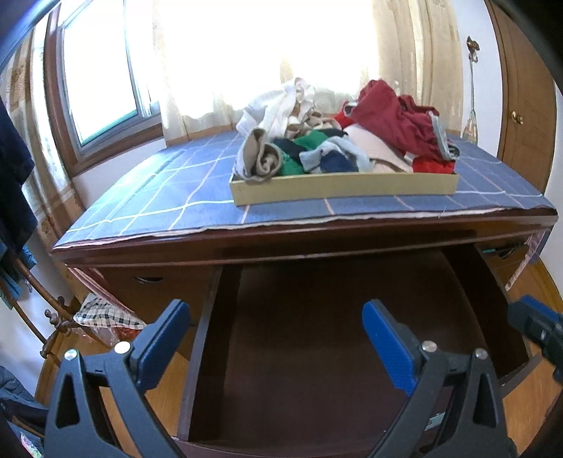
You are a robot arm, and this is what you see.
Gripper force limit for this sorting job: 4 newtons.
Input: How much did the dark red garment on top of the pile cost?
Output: Can't tell from the photo
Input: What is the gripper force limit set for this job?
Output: The gripper force limit is 4 newtons.
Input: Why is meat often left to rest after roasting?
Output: Resting helps the meat keep its juices when it is cut.
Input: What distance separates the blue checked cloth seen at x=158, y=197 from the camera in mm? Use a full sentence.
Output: Seen from the camera, the blue checked cloth seen at x=158, y=197 lies at a depth of 320 mm.
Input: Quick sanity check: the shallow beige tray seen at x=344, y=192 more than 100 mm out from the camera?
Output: yep
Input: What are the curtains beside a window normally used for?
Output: They are used to block light and give privacy.
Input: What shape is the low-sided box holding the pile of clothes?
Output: Rectangular
